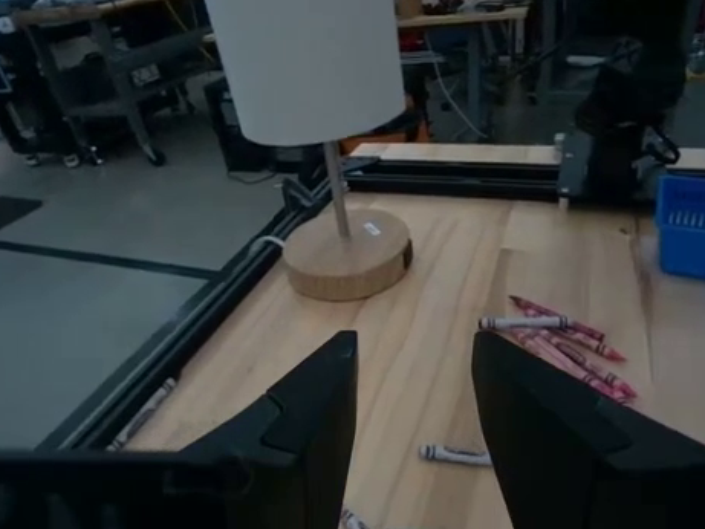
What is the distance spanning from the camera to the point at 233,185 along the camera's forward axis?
9.725 feet

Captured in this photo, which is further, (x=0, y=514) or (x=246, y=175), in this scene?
(x=246, y=175)

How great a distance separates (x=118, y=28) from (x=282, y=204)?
1917 millimetres

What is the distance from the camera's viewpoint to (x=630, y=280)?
1.526 feet

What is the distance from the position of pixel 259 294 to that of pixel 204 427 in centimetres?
17.5

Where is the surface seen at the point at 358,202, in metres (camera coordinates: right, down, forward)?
(0.009, -0.086, 0.689)

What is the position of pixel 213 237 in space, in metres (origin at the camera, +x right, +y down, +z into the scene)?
(-0.679, -0.131, 2.459)

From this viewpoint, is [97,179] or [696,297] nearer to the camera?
[696,297]

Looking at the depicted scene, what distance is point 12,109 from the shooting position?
140.56 inches

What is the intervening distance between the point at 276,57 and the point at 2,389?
1.873 m

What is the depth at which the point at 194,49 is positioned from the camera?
11.953 feet

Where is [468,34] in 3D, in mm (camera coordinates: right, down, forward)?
(670, -1324, 2825)

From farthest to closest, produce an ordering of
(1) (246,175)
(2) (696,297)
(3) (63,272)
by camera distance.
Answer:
(1) (246,175) > (3) (63,272) > (2) (696,297)

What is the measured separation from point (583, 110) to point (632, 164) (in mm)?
84

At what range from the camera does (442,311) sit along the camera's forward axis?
1.543 ft

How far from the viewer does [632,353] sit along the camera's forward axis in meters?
0.389

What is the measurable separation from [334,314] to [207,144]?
3472 mm

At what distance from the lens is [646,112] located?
0.509 metres

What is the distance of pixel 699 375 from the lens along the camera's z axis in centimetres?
36.1

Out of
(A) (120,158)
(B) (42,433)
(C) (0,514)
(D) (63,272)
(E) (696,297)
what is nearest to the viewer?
(C) (0,514)

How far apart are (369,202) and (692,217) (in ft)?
1.259

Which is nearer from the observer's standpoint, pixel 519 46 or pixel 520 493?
pixel 520 493

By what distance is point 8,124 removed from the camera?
11.737 feet
